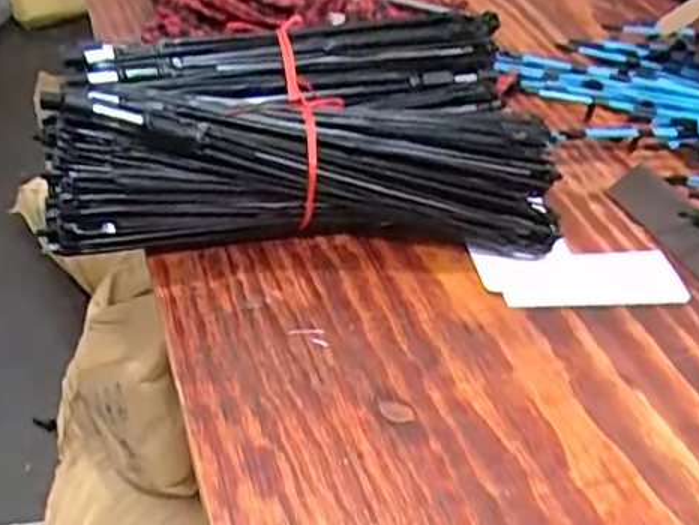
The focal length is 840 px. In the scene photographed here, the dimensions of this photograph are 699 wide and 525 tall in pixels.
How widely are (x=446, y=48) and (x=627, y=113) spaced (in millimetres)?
212

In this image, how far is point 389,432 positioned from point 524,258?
19.8 cm

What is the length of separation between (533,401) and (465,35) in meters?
0.319

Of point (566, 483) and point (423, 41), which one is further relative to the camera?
point (423, 41)

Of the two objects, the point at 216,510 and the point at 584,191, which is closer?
the point at 216,510

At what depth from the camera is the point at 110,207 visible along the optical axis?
538 millimetres

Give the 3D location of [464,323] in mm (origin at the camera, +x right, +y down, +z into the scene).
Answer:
(77, 41, 568)

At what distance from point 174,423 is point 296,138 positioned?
15.36 inches

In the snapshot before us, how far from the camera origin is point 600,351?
54.5cm

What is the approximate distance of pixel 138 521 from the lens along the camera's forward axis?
0.936 metres

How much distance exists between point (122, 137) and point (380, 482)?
270 millimetres

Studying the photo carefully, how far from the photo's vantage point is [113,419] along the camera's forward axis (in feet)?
2.954

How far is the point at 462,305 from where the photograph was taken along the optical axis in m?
0.580

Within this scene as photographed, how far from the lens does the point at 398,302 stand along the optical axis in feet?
1.854

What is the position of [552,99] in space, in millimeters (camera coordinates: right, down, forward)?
(191, -153, 798)

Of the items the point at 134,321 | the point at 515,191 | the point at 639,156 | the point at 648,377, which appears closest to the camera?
the point at 648,377

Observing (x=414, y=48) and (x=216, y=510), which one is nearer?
(x=216, y=510)

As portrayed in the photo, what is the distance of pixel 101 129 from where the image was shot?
534 millimetres

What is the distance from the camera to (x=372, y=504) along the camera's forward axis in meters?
0.445

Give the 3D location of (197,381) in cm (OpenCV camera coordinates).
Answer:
(-9.0, 7.1, 49.6)

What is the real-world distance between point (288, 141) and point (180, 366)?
161mm

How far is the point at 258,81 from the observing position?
0.641m

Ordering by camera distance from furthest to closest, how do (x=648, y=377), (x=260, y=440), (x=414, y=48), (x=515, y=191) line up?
(x=414, y=48), (x=515, y=191), (x=648, y=377), (x=260, y=440)
